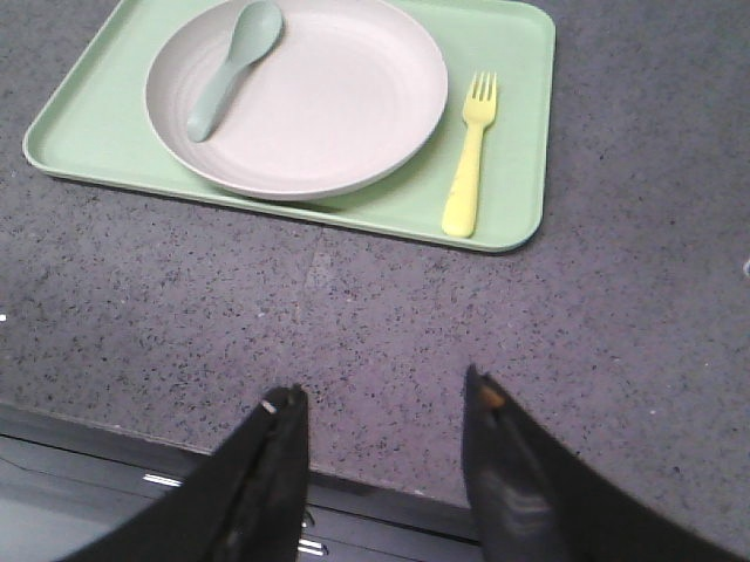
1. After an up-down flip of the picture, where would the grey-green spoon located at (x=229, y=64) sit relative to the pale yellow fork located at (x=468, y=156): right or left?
left
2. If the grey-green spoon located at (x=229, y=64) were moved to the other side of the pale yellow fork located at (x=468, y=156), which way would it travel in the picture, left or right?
right
